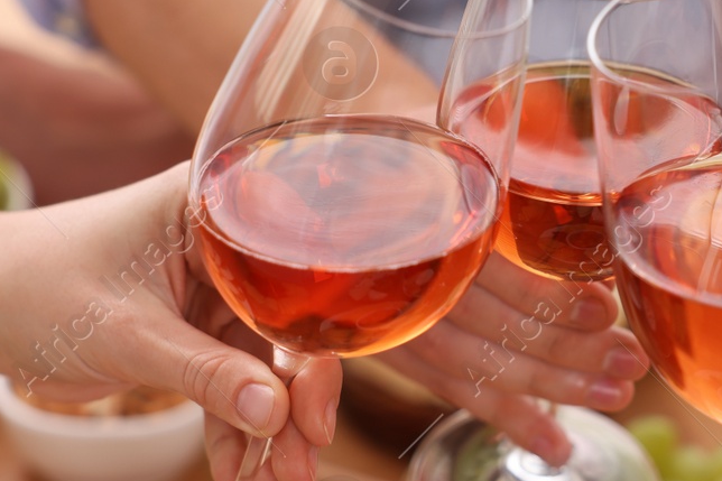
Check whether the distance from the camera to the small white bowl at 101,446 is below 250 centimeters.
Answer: Yes.
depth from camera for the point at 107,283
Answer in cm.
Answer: ~87.7 centimeters.
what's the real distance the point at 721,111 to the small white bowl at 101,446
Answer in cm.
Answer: ~40.6 centimeters.
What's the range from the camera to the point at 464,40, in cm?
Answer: ~81.7 centimeters.
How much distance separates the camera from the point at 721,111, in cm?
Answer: ~80.8 centimeters.
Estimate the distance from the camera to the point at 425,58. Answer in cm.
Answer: ~82.4 centimeters.
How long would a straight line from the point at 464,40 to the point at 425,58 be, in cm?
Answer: ~1.6 centimeters.
